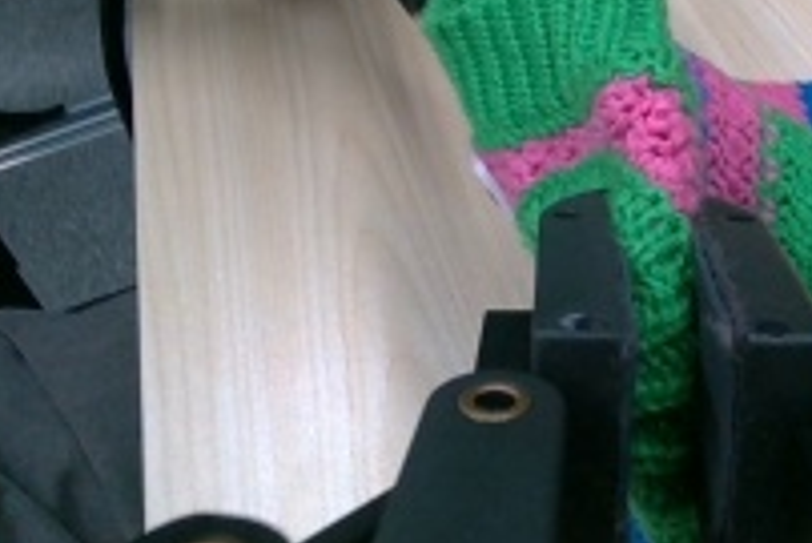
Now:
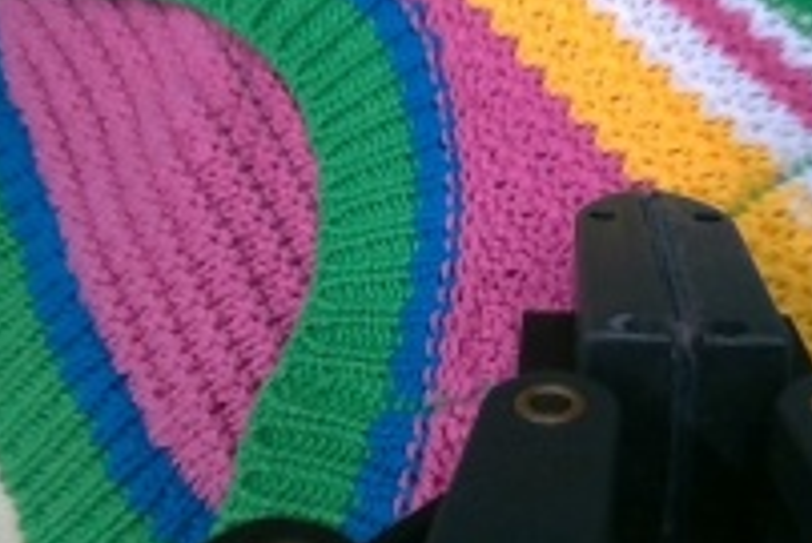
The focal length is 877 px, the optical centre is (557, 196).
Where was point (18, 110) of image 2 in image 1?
hidden
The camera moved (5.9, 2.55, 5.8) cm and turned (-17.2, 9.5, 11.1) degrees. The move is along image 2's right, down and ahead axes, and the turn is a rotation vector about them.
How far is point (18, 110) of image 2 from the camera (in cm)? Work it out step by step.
Same point in image 1: hidden, so can't triangulate
Depth ≈ 14.3 cm
